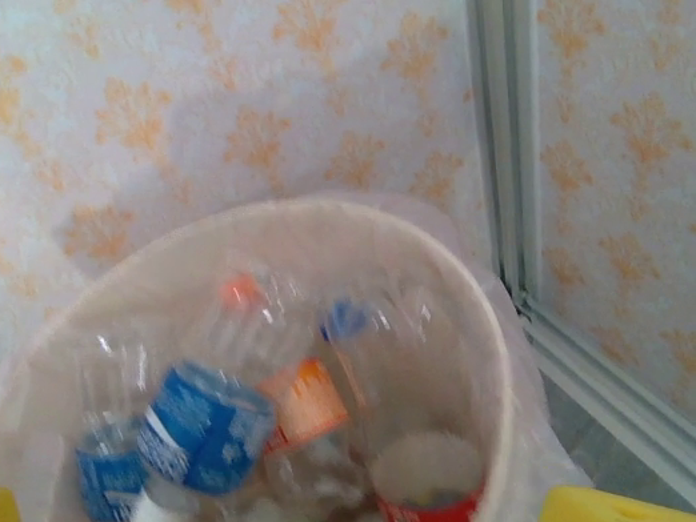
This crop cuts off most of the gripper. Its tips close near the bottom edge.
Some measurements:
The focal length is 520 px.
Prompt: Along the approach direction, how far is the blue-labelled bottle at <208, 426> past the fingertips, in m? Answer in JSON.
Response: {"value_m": 0.133}

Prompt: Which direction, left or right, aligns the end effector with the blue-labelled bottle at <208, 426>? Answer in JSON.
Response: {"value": "left"}

